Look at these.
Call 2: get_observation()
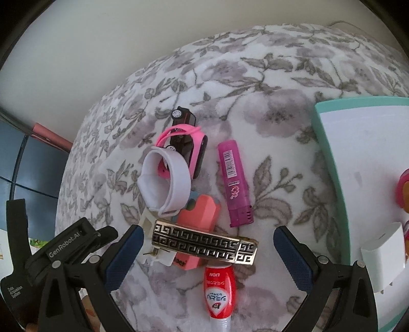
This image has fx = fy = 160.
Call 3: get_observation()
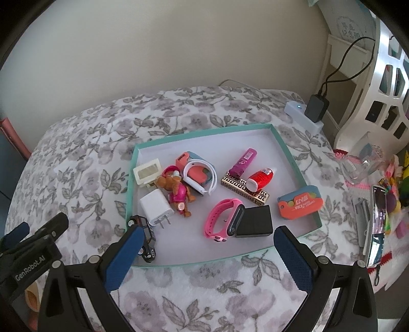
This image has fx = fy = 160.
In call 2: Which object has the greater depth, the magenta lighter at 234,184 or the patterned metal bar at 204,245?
the magenta lighter
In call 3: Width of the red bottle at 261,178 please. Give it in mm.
26 mm
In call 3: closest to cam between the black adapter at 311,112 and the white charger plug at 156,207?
the white charger plug
